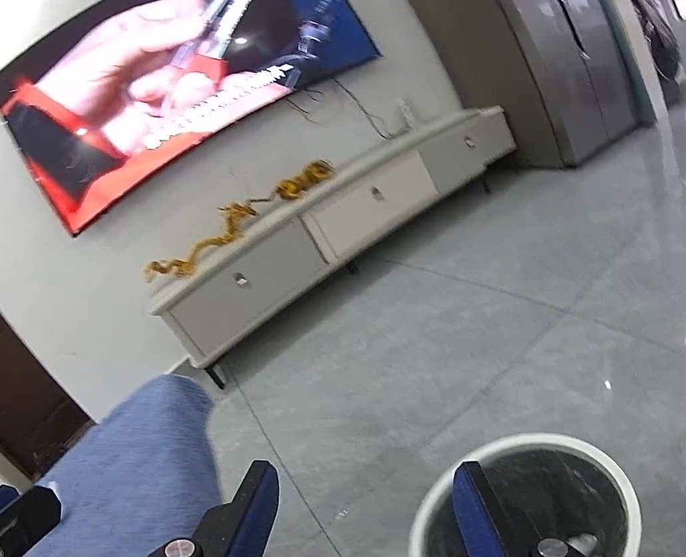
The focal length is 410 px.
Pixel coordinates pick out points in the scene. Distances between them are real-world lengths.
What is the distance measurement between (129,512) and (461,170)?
1.825 m

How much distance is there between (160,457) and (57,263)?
1422 millimetres

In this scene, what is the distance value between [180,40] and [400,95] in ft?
3.562

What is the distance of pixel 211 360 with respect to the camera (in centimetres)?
145.4

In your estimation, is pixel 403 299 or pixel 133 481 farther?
pixel 403 299

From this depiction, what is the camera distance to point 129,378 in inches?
62.55

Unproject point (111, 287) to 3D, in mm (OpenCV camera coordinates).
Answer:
(-953, -8, 1498)

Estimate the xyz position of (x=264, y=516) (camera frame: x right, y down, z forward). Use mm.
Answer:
(-23, 64, 96)

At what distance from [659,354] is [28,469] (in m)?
3.128

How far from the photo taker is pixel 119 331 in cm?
154.2

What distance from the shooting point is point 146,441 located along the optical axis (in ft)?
1.361

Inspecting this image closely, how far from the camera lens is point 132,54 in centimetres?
130.7

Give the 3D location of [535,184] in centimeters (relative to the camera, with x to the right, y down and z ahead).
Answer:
(90.8, -49.3, 179.8)

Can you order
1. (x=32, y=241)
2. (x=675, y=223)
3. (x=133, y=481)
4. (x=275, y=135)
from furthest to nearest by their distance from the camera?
(x=275, y=135), (x=32, y=241), (x=675, y=223), (x=133, y=481)

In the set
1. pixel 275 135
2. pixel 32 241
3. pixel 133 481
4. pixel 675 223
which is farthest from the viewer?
pixel 275 135

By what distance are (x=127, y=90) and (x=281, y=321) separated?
119.6 centimetres

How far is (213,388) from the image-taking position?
152.2cm

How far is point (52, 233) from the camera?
134.7 cm

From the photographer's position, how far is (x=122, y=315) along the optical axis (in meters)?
1.536

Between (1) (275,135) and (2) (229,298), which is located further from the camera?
(1) (275,135)

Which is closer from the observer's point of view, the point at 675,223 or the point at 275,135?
the point at 675,223

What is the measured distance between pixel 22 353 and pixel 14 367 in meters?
0.106

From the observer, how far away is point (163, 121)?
142.6cm
